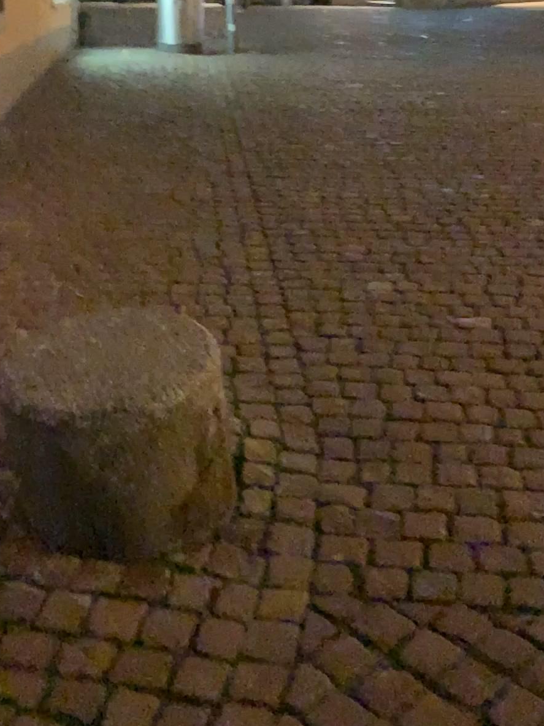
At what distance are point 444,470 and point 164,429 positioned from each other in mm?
793

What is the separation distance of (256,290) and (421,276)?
0.65 m

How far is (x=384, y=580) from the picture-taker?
2.03m

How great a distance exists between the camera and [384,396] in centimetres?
278

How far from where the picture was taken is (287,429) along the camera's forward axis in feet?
8.58

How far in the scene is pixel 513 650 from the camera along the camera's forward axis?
1820 millimetres

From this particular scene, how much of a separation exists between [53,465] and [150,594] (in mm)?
331

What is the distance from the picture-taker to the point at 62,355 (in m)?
2.11

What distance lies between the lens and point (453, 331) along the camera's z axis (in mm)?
3199

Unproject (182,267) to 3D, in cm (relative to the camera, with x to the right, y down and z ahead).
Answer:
(-35, -37, 378)

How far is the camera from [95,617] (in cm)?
192

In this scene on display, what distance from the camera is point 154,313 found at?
232 centimetres

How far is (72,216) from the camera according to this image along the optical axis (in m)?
4.36

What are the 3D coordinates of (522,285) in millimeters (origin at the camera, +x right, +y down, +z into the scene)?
(926, -285, 3594)

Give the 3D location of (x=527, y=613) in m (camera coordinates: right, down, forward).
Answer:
(0.50, 0.49, 1.92)
